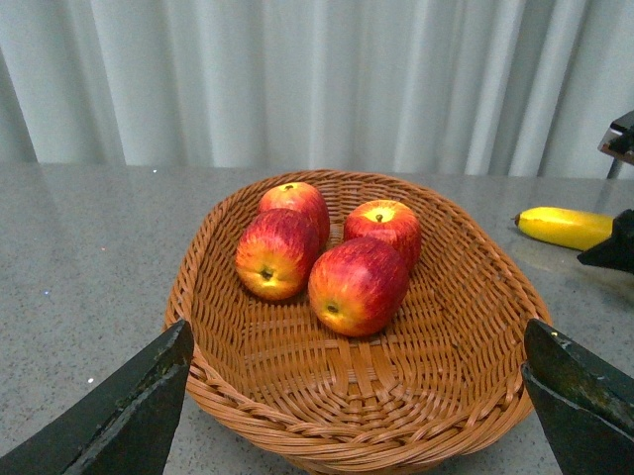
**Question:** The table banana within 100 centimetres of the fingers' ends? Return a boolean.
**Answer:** true

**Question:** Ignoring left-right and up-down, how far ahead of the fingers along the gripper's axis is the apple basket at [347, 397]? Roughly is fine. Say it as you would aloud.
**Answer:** nine centimetres

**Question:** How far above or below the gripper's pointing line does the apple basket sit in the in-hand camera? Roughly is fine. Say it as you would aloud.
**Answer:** down fourteen centimetres

